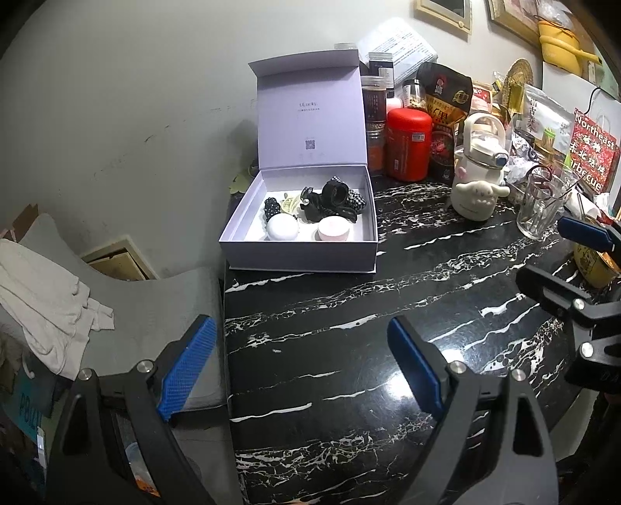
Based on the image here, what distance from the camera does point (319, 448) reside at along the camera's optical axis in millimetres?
177

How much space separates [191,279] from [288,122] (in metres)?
0.593

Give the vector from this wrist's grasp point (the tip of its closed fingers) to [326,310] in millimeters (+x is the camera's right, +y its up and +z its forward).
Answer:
(31, -44, 167)

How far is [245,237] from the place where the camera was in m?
0.416

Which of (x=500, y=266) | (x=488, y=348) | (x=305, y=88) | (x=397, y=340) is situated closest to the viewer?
(x=397, y=340)

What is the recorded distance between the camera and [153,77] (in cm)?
39.7

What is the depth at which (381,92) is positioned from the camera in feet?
1.313

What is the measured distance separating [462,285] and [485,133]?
0.860 feet

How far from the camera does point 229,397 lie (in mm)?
230

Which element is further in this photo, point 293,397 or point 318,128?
point 318,128

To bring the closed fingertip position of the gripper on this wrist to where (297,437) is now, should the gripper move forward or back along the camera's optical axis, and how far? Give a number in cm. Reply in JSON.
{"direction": "forward", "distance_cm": 5.8}

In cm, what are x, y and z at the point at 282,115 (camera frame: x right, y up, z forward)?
(-4.2, 27.7, 44.3)

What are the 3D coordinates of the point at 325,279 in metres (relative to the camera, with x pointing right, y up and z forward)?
(0.032, -0.043, 0.333)

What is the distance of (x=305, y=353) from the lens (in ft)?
0.850

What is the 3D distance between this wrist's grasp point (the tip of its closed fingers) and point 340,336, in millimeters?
161

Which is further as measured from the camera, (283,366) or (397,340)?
(283,366)

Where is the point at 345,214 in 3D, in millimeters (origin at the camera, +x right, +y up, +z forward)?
(75, 60, 409)

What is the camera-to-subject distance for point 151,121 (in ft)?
1.560

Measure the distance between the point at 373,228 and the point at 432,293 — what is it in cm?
12.8

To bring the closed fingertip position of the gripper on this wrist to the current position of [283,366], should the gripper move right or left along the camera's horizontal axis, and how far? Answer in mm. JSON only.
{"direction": "left", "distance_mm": 21}

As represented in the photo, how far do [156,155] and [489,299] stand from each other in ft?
2.644

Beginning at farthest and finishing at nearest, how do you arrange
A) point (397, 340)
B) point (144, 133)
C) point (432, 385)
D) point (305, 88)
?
point (144, 133) → point (305, 88) → point (397, 340) → point (432, 385)

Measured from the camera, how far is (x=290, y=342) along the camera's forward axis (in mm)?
273

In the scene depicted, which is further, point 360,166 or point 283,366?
point 360,166

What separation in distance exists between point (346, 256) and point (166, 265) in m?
0.761

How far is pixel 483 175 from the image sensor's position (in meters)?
0.298

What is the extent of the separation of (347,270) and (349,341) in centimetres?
10.5
